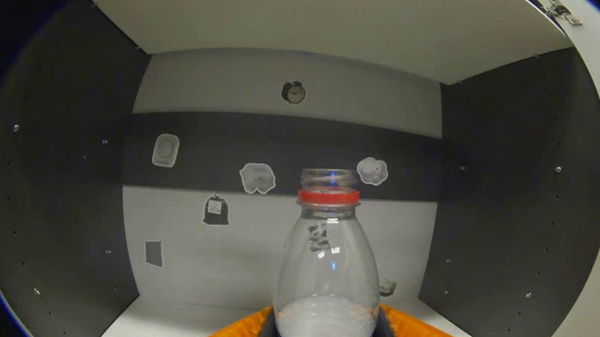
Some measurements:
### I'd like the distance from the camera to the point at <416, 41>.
about 23.8 cm

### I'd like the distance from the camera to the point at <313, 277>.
about 9.4 cm

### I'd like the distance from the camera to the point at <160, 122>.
about 28.5 cm

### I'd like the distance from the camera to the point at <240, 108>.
about 30.2 cm

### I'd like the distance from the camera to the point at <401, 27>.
about 21.6 cm

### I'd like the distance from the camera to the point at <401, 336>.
about 7.9 cm

